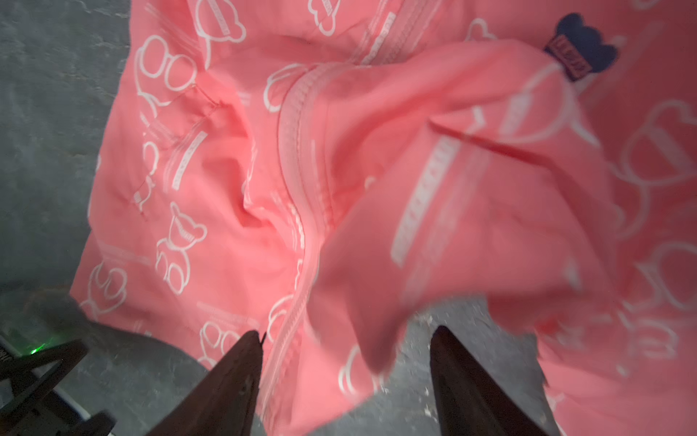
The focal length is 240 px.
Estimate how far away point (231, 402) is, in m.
0.071
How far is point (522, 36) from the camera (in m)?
0.133
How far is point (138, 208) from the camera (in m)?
0.195
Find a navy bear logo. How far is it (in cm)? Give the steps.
Position in the image: (577, 46)
Endpoints: (556, 28), (600, 71)
Apparent span = √((600 - 556)² + (71 - 28)²) = 62 px
Physical span ≈ 3.0 cm
Distance = focal length × physical span / apparent span = 240 × 3.0 / 62 = 11.6 cm
